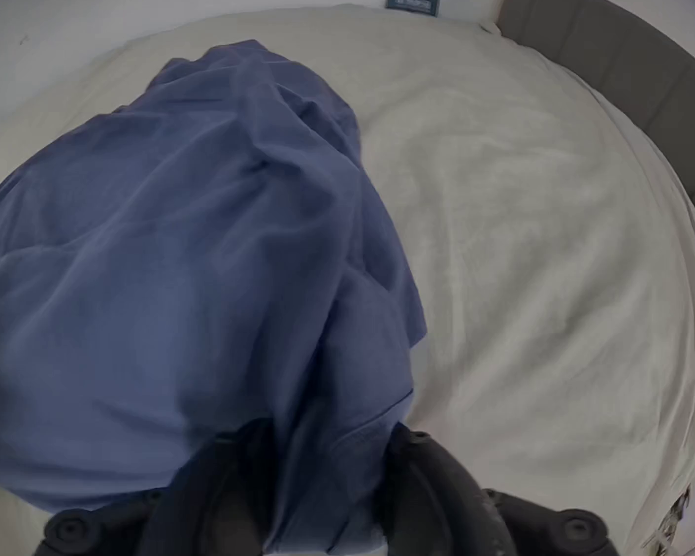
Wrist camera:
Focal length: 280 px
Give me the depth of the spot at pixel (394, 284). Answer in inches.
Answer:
4.7
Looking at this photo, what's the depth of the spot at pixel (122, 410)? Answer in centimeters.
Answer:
8.7
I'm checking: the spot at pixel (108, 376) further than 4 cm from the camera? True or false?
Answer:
True.
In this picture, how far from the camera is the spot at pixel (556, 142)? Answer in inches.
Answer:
8.7
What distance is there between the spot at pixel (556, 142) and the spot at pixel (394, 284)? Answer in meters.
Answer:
0.269
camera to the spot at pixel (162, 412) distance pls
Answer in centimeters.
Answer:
9.2
